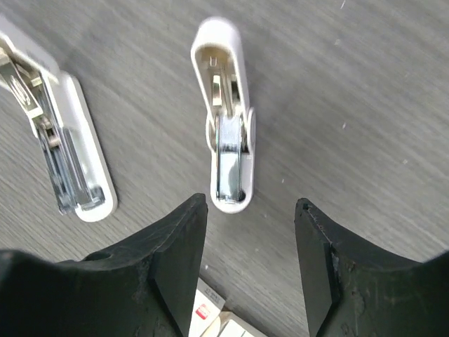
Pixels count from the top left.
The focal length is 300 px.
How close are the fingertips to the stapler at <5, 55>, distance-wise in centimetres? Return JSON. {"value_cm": 16.4}
